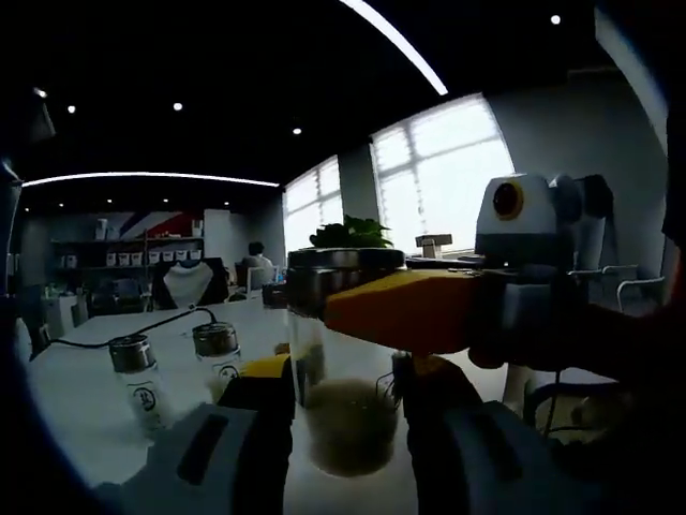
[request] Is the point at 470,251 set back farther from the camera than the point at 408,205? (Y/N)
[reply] N.
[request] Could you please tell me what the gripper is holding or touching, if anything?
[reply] It appears to be holding a clear jar with a dark metallic lid.
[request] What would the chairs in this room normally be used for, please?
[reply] Sitting on
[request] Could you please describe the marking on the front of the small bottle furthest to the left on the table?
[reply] A dark character inside a circle
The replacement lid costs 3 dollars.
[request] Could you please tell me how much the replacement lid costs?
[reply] 3 dollars
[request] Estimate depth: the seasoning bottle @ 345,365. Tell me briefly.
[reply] Approximately 0.3 feet.
